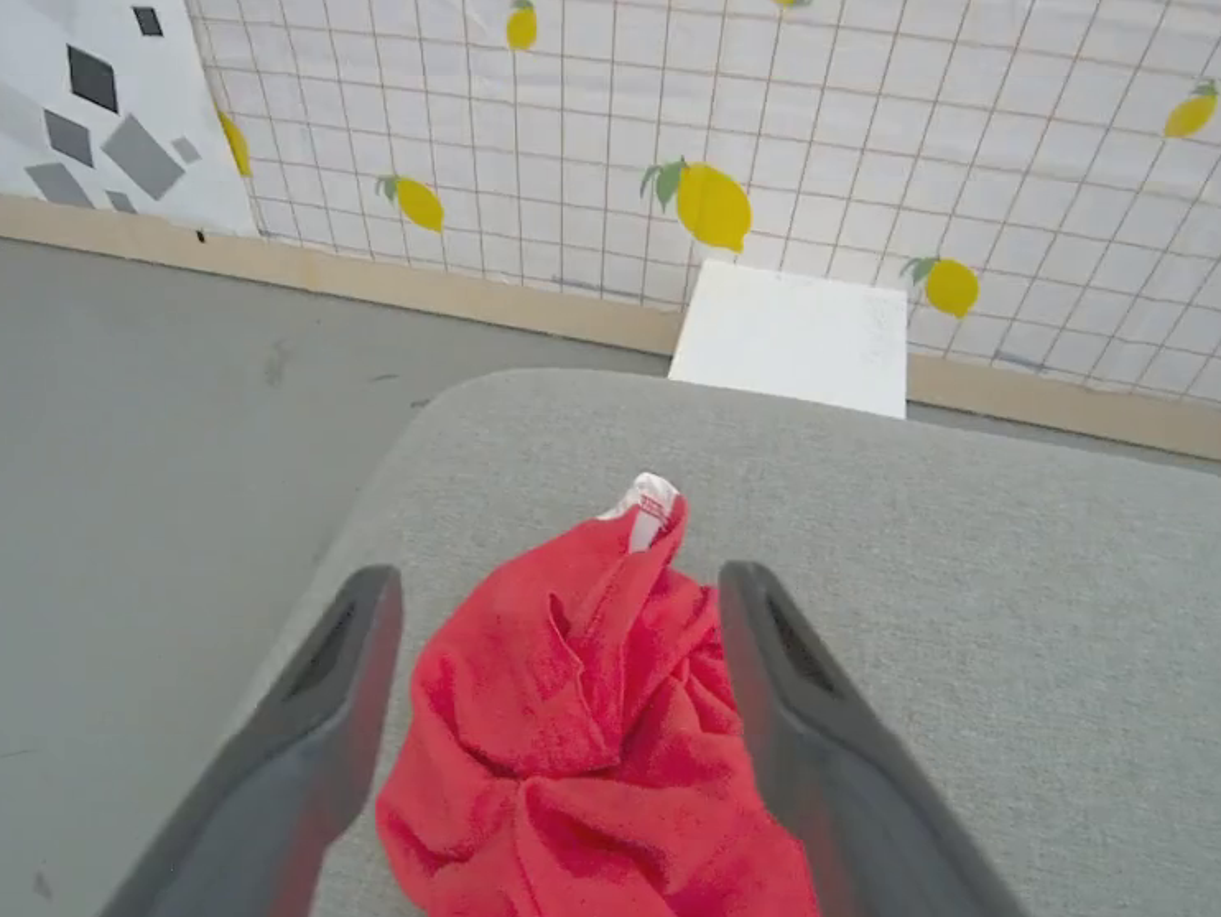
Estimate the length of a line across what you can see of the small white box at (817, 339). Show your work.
True size ≈ 21.7 cm
Endpoints: (685, 316), (907, 355)
Size in pixels = √((907 - 685)² + (355 - 316)²) = 225 px
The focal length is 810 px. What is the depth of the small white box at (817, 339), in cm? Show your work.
Depth = focal length × true size / size in pixels = 810 × 21.7 / 225 = 78.1 cm
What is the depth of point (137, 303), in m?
1.084
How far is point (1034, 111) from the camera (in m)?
0.681
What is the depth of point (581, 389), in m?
0.443
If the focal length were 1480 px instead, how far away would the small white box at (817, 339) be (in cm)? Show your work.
Depth = focal length × true size / size in pixels = 1480 × 21.7 / 225 = 142.7 cm
